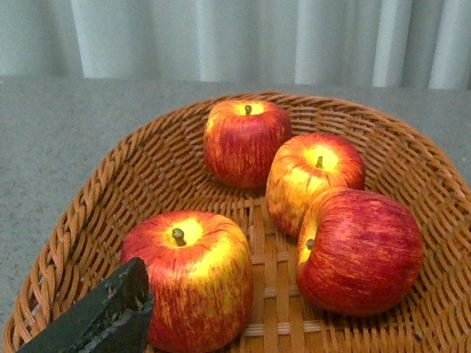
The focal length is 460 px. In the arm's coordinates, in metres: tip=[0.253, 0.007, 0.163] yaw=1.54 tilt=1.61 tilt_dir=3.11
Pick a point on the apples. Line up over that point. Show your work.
Apples: at (359, 249)
Going straight down, the gripper lands: below the image
Gap right in the image ≈ 0.029 m
Gap up in the image ≈ 0.103 m
Image right, in the arm's axes = (cos(yaw), sin(yaw)) = (cos(1.54), sin(1.54)) = (0.031, 1.000)
Image up, in the arm's axes = (-sin(yaw), cos(yaw)) = (-1.000, 0.031)
Move = gap right * image right + gap up * image up = 0.029 * (0.031, 1.000) + 0.103 * (-1.000, 0.031) = (-0.102, 0.032) m
Target = tip + move = (0.253, 0.007) + (-0.102, 0.032) = (0.151, 0.039) m
Distance to move = sqrt((-0.102)^2 + 0.032^2) = 0.107 m
Lined up already (within 0.02 m)? 0.107 >= 0.02, so no
